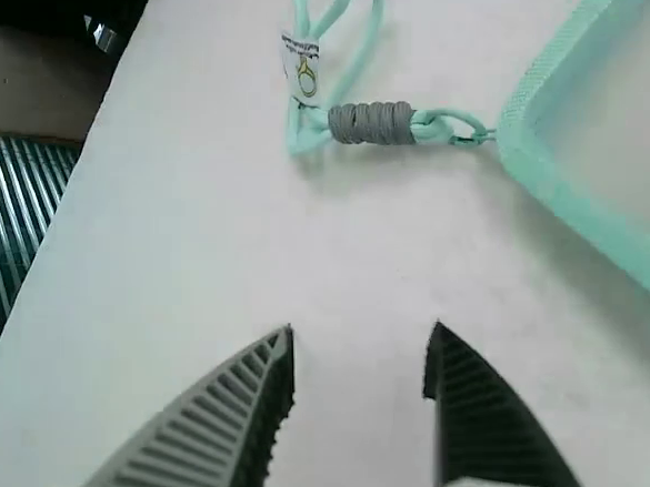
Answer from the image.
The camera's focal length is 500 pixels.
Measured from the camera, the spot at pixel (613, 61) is 0.15 meters away.
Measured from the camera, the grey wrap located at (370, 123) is 0.18 meters away.
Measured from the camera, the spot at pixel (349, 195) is 0.20 meters away.
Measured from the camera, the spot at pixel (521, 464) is 0.09 meters away.
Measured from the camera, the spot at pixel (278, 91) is 0.22 meters away.
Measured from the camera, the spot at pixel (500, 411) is 0.10 meters away.
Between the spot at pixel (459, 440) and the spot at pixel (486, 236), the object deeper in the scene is the spot at pixel (486, 236).
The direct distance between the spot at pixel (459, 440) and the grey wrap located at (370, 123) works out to 0.12 meters.
